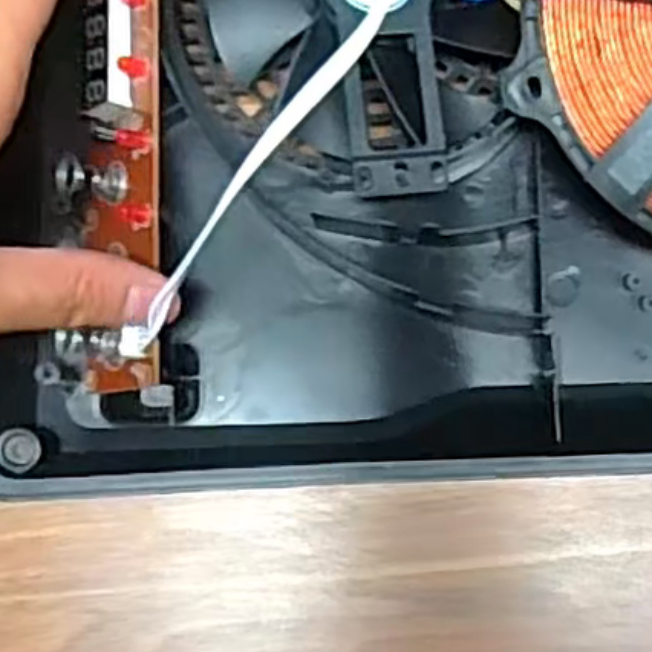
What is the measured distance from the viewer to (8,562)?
0.337m

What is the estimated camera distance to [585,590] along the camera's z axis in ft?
1.058

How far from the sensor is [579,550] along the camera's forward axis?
324 mm

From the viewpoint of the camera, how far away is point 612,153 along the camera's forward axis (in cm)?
29.4

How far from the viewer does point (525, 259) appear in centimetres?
32.3

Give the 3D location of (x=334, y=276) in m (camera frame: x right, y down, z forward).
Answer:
(0.004, -0.016, 0.313)

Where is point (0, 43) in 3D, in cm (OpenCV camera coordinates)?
(-7.2, -6.4, 23.6)

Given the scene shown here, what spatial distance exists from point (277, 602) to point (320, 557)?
20 millimetres

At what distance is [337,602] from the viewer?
1.067ft

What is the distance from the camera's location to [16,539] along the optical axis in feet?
1.106

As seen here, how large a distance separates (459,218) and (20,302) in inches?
5.73

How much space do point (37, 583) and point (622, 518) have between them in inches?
7.87

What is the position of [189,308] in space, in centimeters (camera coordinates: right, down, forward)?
(-4.2, -0.5, 31.5)

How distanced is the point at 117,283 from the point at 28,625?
0.135m

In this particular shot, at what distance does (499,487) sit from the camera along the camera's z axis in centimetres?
32.8

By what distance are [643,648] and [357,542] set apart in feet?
0.353

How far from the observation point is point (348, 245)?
1.035 ft

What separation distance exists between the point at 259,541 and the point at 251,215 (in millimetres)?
109
